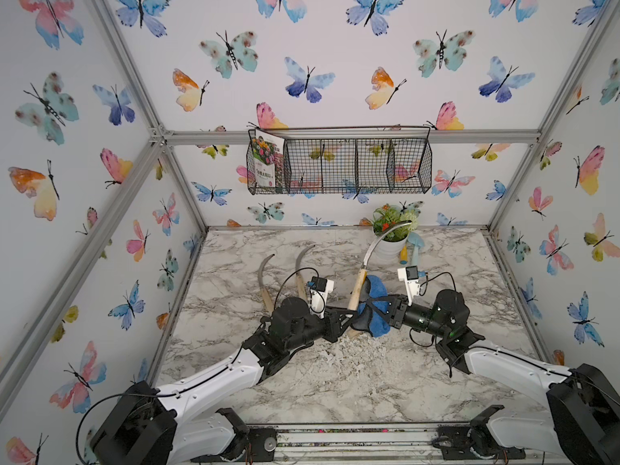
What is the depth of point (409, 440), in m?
0.768
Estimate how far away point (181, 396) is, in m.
0.456
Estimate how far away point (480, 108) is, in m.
0.889
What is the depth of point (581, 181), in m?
0.820
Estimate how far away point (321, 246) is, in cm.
116.8
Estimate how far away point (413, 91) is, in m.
0.874
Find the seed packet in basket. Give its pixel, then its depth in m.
(267, 149), 0.892 m
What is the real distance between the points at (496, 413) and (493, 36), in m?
0.907
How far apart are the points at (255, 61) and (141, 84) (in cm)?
32.3
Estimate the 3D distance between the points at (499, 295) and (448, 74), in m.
0.708
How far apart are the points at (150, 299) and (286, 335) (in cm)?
54.8
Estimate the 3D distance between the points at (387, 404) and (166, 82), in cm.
107.4
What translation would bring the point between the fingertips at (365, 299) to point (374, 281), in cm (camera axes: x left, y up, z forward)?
-2.1, 4.5, 0.1
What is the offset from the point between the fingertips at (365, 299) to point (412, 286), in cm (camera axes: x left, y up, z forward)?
-10.5, 3.7, -4.1
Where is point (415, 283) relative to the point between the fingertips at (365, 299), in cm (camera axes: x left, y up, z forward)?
-11.4, 4.3, -4.2
